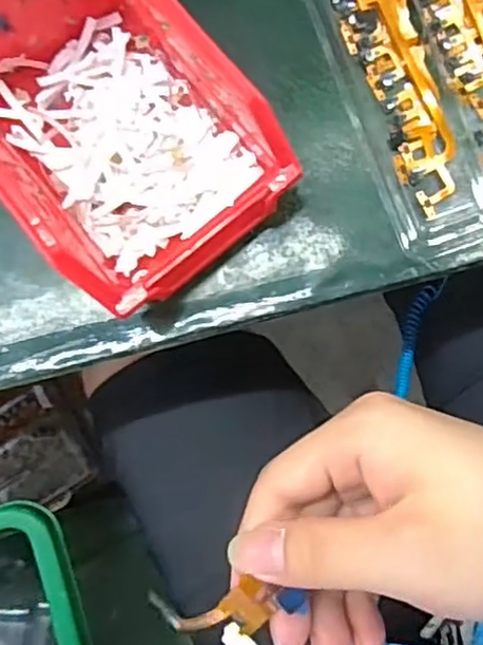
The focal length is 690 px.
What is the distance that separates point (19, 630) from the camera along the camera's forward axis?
0.512 metres

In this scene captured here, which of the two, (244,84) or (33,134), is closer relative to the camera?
(244,84)

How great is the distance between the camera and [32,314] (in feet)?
1.149

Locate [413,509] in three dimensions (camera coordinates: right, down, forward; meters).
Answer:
(0.051, 0.055, 0.198)

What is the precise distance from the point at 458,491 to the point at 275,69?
0.239 m

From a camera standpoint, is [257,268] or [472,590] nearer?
[472,590]

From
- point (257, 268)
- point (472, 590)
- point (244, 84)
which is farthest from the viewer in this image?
point (257, 268)

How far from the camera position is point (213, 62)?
282mm

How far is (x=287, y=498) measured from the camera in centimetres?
22.8

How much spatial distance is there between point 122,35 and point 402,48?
0.456 ft

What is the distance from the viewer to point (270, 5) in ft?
1.147

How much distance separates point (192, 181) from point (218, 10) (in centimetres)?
9.1

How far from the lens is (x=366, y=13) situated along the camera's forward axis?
1.113ft

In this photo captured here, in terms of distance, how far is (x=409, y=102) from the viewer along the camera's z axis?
0.334m

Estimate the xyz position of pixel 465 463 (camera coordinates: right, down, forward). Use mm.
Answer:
(67, 42, 197)

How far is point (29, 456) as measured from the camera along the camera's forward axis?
0.909 m

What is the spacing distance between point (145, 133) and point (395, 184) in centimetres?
12.4

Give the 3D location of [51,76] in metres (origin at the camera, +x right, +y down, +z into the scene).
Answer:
(-0.090, -0.120, 0.349)

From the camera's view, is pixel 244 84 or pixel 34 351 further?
pixel 34 351

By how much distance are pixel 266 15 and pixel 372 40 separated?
0.056 meters

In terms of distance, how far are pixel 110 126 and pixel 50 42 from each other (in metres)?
0.048

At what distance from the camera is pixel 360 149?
0.338 metres

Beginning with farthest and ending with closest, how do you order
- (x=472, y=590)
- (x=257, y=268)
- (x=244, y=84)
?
(x=257, y=268)
(x=244, y=84)
(x=472, y=590)
